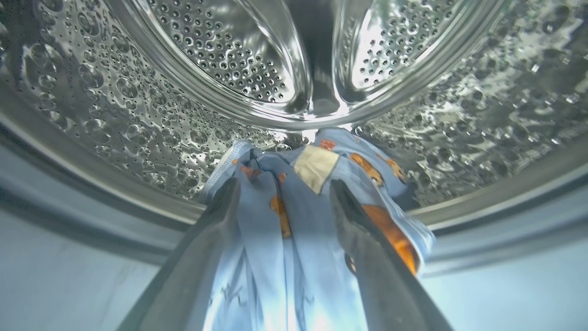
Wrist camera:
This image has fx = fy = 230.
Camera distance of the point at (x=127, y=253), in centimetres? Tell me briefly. Measured from the camera, the point at (x=127, y=253) is 13.0 cm away.
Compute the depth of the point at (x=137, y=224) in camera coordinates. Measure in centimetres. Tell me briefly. Relative to the camera, the point at (x=137, y=224) sits at a depth of 13.9 cm.
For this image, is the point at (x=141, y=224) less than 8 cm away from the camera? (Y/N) N
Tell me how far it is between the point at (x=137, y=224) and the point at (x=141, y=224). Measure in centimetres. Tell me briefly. Going straight from the point at (x=137, y=224) to the point at (x=141, y=224) covers 0.3 cm.
